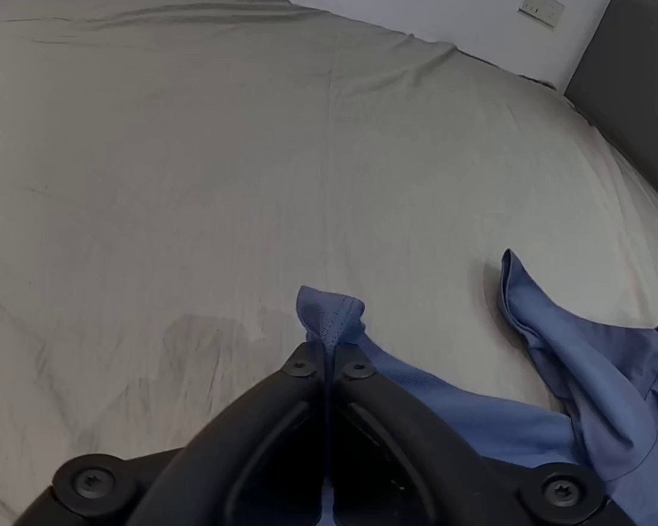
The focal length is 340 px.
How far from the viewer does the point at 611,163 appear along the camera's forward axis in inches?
24.63

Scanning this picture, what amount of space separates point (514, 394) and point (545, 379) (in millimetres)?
37

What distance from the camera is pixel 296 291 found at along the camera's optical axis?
0.238m

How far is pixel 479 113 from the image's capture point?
54.1 cm

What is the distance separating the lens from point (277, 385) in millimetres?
86

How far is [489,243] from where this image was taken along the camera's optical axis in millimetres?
320

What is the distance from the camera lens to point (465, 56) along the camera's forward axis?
826mm

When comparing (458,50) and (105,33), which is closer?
(105,33)

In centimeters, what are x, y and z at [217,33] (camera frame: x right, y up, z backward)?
(-20.5, 40.1, -48.6)

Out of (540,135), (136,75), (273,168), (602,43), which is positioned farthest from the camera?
(602,43)

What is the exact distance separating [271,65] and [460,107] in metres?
0.338

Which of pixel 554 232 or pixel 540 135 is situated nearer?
pixel 554 232

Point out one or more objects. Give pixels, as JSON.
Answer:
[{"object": "shirt", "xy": [335, 321]}]

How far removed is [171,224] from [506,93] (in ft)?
2.661

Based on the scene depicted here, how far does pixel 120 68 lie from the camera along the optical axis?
1.140ft

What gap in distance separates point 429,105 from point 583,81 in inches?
34.60

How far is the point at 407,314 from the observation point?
0.815 ft

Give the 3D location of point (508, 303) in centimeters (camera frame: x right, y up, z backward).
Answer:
(14.9, -3.9, -26.1)
